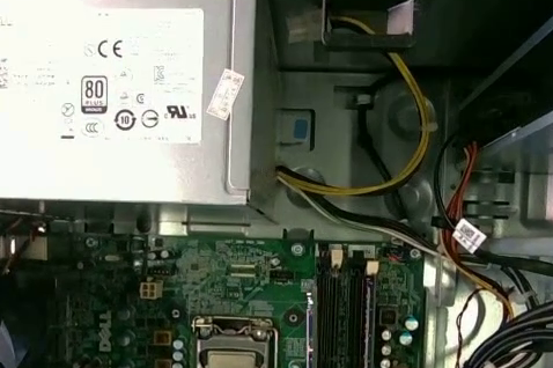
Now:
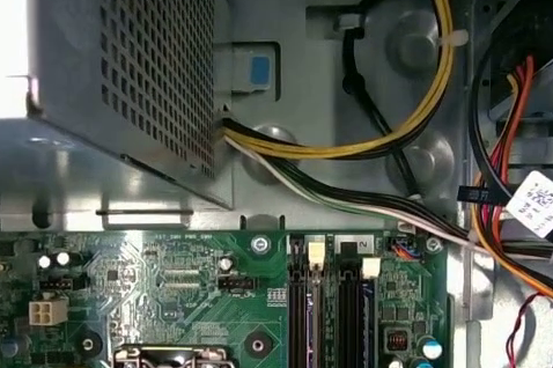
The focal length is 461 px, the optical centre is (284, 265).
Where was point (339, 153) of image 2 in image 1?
[355, 192]
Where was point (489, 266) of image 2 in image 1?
[453, 269]
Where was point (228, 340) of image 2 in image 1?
[273, 314]
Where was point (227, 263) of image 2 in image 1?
[276, 261]
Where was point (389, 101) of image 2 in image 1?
[389, 153]
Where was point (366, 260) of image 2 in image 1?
[369, 263]
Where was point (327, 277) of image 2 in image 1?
[343, 273]
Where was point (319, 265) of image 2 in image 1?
[338, 265]
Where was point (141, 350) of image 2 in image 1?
[213, 318]
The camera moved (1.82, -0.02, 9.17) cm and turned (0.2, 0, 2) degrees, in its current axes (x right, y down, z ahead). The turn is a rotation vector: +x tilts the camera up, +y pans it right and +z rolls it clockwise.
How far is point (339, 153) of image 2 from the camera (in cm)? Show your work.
Same point in image 1: (355, 192)
Lens distortion: small
Without the rotation = (355, 192) rotated by (-0.2, 0, -2) degrees = (352, 191)
Shift in y = 191 - 153 = 38 px
Pixels from centre = 191 - 265 = -74 px
Depth = (focal length * move down - pixels from centre * move ahead) / shift = (461 * (-0.02) - (-74) * 9.17) / 38 = (-9.22 - (-678.58)) / 38 = 669.36 / 38 = 17.6 cm
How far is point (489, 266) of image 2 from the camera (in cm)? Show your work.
Same point in image 1: (453, 269)
Lens distortion: small
Without the rotation = (453, 269) rotated by (-0.2, 0, -2) degrees = (453, 265)
Shift in x = 453 - 489 = -36 px
Pixels from centre = 453 - 284 = 169 px
Depth = (focal length * move right - pixels from centre * move ahead) / shift = (461 * 1.82 - 169 * 9.17) / (-36) = (839.02 - 1549.73) / (-36) = -710.71 / (-36) = 19.7 cm
